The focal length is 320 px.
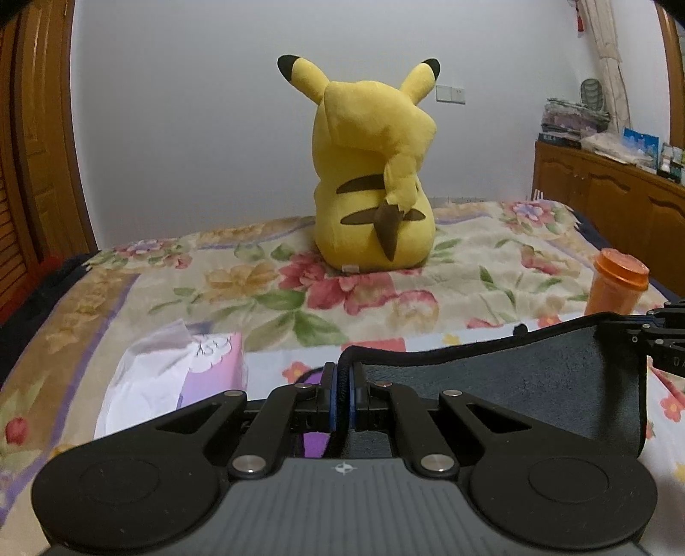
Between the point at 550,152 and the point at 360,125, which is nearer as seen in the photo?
the point at 360,125

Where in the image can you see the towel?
[505, 385]

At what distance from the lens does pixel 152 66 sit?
3.338 feet

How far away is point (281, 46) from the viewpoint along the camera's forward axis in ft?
3.67

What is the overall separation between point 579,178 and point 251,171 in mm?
1675

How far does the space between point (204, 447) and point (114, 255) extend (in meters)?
0.82

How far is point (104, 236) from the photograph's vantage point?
1.40 meters

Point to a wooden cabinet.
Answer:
[612, 193]

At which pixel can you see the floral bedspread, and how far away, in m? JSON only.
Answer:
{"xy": [257, 278], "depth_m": 0.591}

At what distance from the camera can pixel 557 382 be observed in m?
0.19

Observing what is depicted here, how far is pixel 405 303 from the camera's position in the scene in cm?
50.1

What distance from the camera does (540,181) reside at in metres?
1.56

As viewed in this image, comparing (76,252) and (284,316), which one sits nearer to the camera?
(284,316)

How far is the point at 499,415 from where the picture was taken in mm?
78

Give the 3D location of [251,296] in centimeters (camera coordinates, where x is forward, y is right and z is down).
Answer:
(53.5, -16.3, 0.0)

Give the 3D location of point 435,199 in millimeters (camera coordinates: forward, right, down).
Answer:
(1648, 487, -534)

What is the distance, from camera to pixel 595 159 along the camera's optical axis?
109.5 centimetres

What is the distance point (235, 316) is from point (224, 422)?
0.43 meters

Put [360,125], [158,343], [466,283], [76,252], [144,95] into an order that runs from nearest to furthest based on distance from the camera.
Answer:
[158,343] → [360,125] → [466,283] → [144,95] → [76,252]

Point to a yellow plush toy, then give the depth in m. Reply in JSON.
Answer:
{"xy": [373, 184], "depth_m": 0.531}

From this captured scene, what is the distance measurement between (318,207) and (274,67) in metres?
1.09

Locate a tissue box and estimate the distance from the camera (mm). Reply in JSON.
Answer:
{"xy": [171, 368], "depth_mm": 251}
